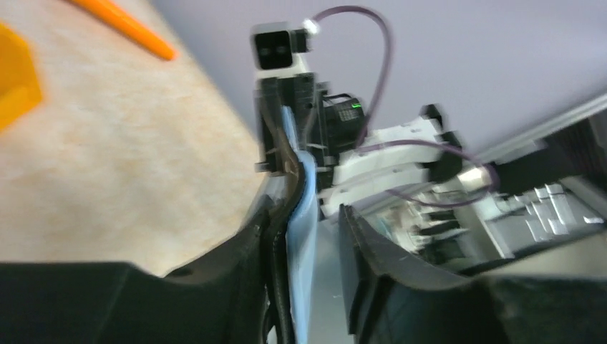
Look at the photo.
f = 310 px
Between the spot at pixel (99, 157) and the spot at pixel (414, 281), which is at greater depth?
spot at pixel (99, 157)
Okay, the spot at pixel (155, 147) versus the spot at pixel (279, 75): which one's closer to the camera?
spot at pixel (279, 75)
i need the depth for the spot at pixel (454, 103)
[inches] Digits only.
30.6
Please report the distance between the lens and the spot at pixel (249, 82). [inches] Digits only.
31.8
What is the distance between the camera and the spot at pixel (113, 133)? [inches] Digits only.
17.2
